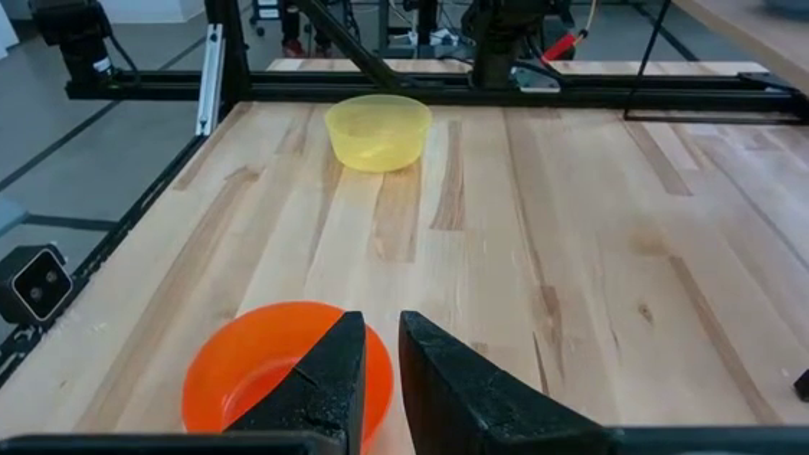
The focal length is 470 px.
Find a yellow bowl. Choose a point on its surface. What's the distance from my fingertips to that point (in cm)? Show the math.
Where the fingertips would meet: pixel (389, 338), depth ~ 10.9 cm
Yellow bowl: pixel (379, 124), depth ~ 55.8 cm
Ahead = object depth - fingertip depth = 55.8 - 10.9 = 44.9 cm
Right of the fingertips ~ 3.1 cm
Down from the fingertips ~ -17.7 cm
Distance = sqrt(ahead**2 + right**2 + down**2) = sqrt(44.9**2 + 3.1**2 + (-17.7)**2) = 48.4 cm
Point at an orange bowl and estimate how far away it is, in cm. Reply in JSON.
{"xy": [251, 353], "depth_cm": 30.9}
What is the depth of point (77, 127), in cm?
258.9
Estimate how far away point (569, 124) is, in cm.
58.2
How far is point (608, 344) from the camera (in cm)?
32.2
